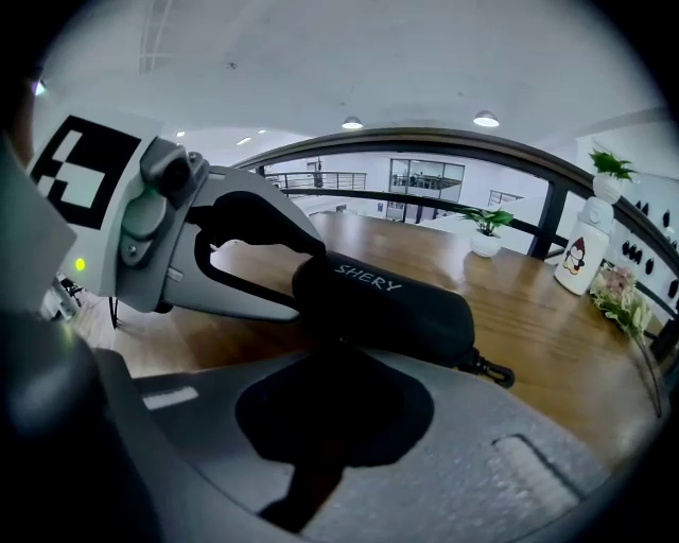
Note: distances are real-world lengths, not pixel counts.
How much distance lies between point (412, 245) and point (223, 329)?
0.32m

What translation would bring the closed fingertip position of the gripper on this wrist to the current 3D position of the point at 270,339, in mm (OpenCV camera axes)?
(-55, 14, 21)

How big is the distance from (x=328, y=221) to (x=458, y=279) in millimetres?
347

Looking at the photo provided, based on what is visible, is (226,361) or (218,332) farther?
(218,332)

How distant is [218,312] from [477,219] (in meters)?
0.38

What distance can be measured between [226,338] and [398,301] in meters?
0.15

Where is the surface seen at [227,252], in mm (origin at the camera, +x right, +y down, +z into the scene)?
(-227, -24, 284)

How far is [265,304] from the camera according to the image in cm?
9.8

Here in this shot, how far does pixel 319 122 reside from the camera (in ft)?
10.81

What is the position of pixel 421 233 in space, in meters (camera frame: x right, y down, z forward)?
(0.189, -0.071, 0.343)

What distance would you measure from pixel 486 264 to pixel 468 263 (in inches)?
1.58

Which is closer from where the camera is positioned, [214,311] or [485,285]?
[214,311]

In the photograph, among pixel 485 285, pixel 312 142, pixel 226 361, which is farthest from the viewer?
pixel 312 142

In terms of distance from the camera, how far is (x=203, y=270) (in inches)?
3.15

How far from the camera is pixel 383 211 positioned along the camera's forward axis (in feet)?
18.82

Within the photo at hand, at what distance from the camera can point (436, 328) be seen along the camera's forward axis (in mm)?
98

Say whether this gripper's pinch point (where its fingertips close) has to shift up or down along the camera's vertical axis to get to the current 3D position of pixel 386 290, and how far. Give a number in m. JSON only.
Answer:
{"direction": "up", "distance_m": 0.036}

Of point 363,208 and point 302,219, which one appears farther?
point 363,208

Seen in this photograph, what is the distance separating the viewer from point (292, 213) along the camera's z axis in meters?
0.12

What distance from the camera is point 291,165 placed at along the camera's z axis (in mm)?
4366

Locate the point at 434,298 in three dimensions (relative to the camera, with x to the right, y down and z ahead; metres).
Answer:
(0.063, 0.023, 0.097)

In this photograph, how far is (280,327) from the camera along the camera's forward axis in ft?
0.46

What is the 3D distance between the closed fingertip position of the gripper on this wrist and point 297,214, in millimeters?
100

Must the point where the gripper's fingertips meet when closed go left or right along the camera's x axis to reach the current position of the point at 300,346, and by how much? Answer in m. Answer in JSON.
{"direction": "left", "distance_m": 0.026}

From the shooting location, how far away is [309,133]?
3.56 m

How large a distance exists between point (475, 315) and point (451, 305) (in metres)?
0.09

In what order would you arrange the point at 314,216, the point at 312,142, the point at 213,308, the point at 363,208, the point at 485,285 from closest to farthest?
the point at 213,308 → the point at 485,285 → the point at 314,216 → the point at 312,142 → the point at 363,208
